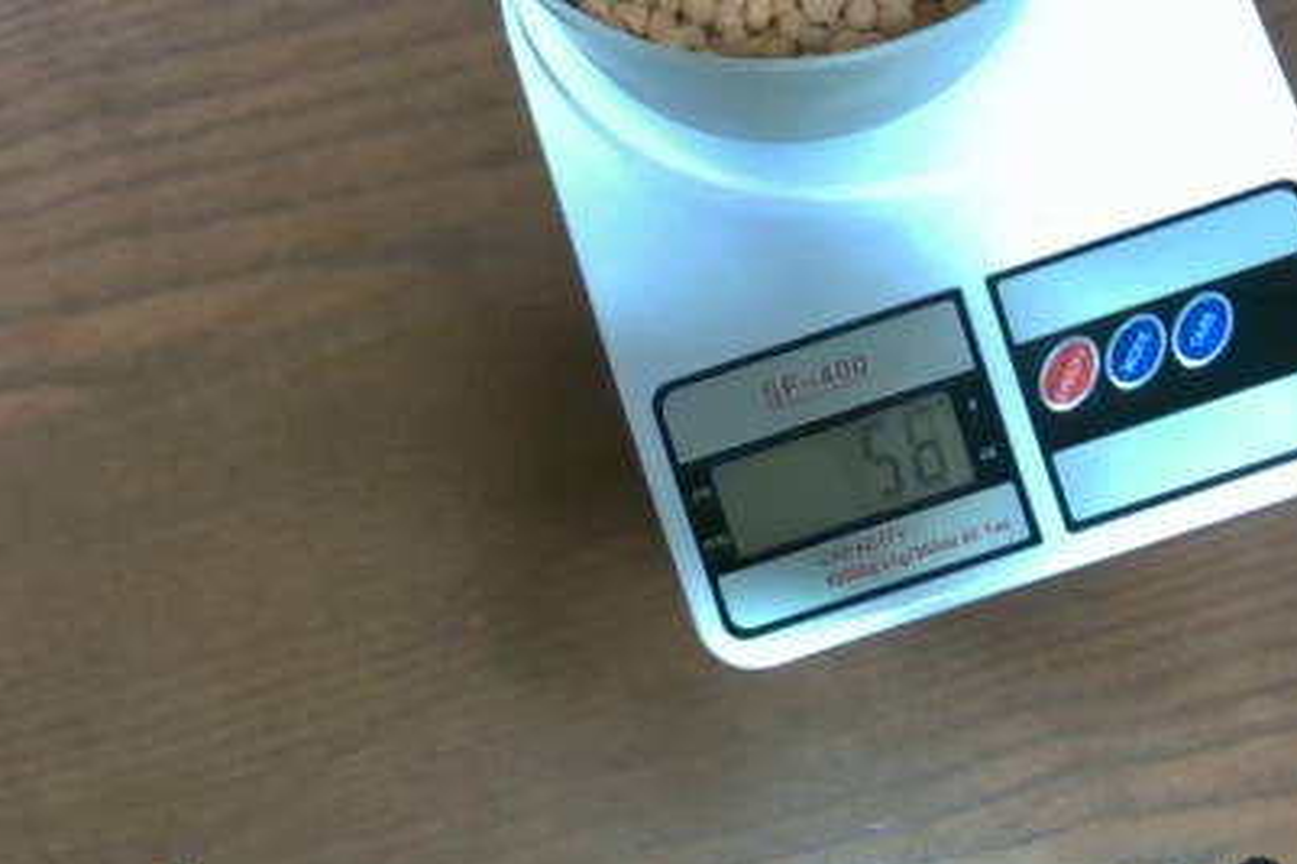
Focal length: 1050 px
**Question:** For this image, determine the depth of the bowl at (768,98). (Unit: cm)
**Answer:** About 18.5 cm

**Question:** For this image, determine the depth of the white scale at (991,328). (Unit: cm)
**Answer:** About 21.6 cm

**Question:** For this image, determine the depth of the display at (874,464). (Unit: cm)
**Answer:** About 21.7 cm

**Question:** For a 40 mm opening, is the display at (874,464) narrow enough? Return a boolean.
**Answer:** True

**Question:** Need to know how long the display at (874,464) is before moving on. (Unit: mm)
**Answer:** About 51 mm

